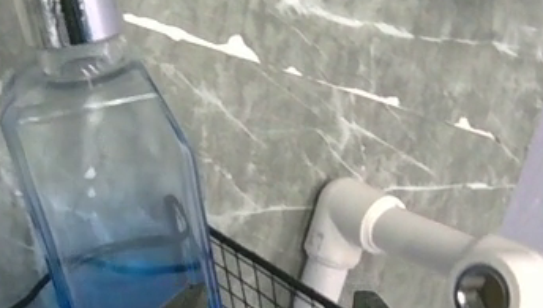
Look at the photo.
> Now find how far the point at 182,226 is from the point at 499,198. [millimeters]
337 millimetres.
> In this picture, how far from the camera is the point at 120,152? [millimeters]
240 millimetres.
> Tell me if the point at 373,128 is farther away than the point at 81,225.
Yes.
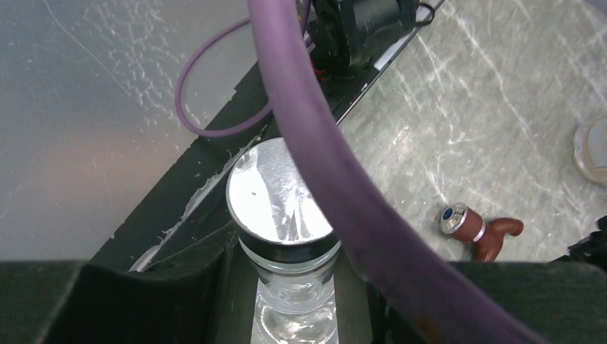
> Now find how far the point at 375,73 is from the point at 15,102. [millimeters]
458 millimetres.
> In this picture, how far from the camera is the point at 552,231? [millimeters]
359 millimetres.
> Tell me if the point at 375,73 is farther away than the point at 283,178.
Yes.
